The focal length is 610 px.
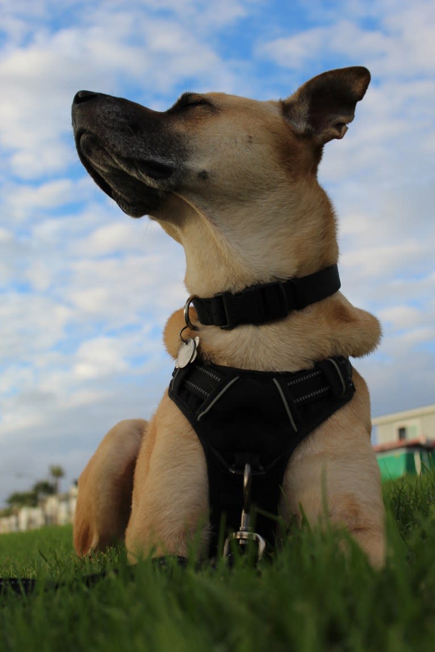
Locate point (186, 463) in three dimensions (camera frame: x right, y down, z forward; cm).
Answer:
(-15, 68, 302)

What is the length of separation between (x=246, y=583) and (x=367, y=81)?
313 centimetres

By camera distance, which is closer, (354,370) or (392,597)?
(392,597)

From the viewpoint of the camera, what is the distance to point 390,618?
1367 millimetres

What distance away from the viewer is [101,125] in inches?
142

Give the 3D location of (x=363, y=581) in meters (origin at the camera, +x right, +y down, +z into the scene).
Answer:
(0.37, 0.65, 1.54)

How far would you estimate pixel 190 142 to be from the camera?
11.9ft

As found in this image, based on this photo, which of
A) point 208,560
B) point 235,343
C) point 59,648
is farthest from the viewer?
point 235,343

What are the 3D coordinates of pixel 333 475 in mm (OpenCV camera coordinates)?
(547, 707, 2869)

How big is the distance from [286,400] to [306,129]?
1.77m

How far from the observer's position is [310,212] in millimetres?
3496

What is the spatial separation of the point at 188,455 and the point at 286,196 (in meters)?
1.56

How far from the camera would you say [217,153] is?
11.7ft

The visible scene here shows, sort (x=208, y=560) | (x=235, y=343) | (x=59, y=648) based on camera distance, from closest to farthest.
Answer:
(x=59, y=648) < (x=208, y=560) < (x=235, y=343)

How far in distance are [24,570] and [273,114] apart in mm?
3189

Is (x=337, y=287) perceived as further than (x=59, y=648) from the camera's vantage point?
Yes

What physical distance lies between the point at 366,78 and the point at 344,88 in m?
0.14

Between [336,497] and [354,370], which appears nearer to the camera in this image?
[336,497]

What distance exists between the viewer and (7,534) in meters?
14.9

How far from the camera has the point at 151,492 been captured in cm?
299

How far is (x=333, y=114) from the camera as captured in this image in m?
3.83

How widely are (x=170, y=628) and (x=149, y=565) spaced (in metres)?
0.67

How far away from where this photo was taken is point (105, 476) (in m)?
4.10
